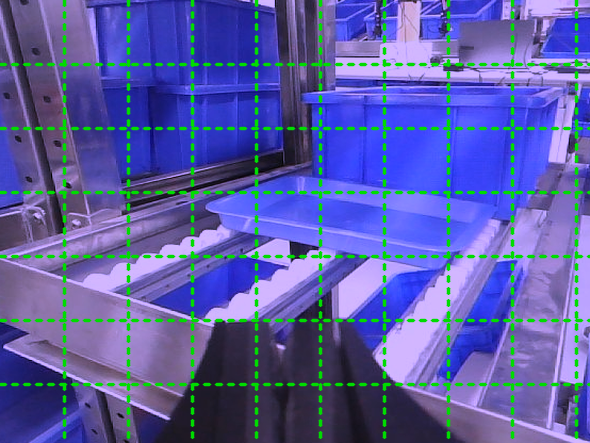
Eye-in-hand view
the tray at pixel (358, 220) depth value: 70 cm
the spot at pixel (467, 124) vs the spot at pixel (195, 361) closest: the spot at pixel (195, 361)
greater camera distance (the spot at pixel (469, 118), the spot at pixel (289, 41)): the spot at pixel (289, 41)
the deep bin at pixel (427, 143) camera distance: 76 cm
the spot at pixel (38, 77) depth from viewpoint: 56 cm
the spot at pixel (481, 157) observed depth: 73 cm
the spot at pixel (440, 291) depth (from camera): 51 cm
